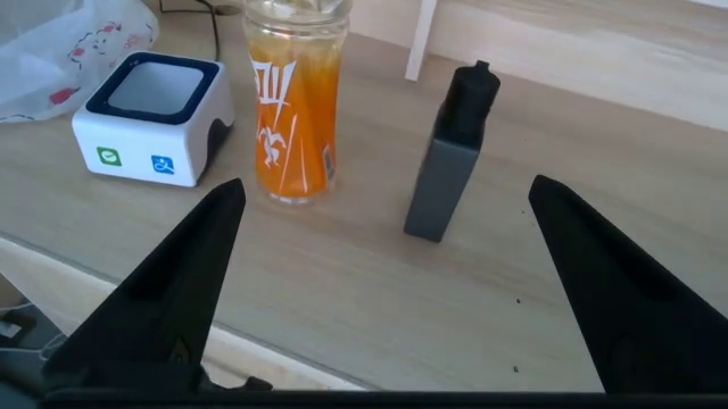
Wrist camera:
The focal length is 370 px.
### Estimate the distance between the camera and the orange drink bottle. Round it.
25 centimetres

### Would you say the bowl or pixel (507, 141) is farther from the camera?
can't see any bowl

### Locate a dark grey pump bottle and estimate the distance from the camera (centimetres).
(451, 153), 24 centimetres

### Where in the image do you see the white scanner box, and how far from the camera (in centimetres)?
(148, 119), 31 centimetres

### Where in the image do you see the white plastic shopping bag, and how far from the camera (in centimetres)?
(68, 51), 38 centimetres

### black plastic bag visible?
no

